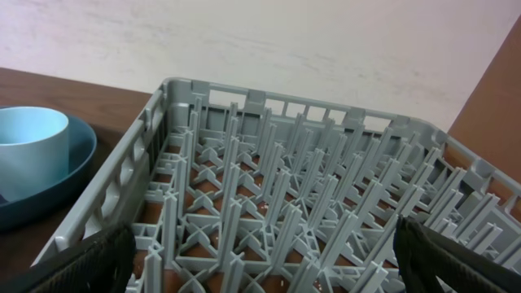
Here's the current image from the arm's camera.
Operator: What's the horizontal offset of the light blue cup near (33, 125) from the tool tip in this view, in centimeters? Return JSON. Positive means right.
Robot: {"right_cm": -24.6}
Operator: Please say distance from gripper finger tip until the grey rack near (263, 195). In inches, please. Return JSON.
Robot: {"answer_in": 10.3}
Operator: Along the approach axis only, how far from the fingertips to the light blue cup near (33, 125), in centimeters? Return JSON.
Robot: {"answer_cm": 19.5}
